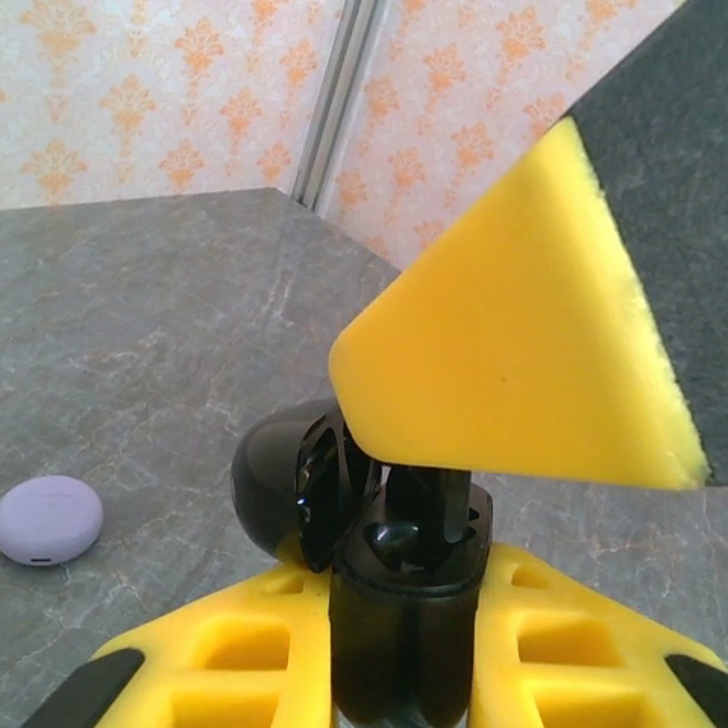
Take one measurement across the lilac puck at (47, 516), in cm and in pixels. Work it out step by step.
Physical span ≈ 4.6 cm
Endpoints: (47, 476), (47, 564)
Span in the image = 564 − 476 = 88 px
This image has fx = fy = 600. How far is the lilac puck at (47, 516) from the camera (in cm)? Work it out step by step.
Depth = focal length × physical span / span in the image = 600 × 4.6 / 88 = 31.4 cm
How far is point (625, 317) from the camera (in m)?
0.051
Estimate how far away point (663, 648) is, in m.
0.063
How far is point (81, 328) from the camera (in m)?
0.443
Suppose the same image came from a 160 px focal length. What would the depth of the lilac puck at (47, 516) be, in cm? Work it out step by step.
Depth = focal length × physical span / span in the image = 160 × 4.6 / 88 = 8.4 cm
